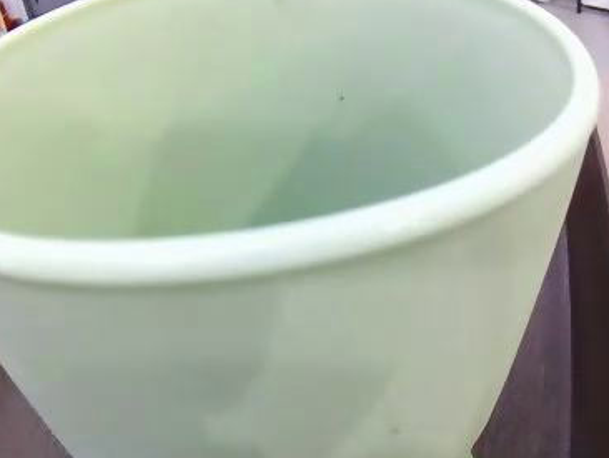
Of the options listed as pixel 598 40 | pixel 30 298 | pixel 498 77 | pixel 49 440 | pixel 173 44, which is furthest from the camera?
pixel 598 40

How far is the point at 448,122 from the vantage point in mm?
104

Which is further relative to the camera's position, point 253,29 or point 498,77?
point 253,29

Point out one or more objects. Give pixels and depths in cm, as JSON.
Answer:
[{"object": "upright tumbler", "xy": [247, 308], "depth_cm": 5.0}]

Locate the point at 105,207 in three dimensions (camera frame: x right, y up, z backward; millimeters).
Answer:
(-38, 5, -112)

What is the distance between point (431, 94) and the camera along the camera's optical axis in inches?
4.15

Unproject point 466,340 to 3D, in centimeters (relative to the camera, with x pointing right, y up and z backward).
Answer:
(1.7, -1.2, -6.2)

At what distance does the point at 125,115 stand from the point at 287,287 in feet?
0.245

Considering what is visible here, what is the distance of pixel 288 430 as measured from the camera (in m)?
0.060

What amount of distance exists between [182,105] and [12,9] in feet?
16.963

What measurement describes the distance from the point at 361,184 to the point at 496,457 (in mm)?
122

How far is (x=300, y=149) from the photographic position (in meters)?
0.124

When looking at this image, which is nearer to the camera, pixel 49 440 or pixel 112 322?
pixel 112 322

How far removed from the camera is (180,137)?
119mm

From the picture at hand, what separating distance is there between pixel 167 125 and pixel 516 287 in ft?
0.258

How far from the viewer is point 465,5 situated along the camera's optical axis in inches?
3.71

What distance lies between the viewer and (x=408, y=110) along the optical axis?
110 mm

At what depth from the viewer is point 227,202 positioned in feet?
0.419
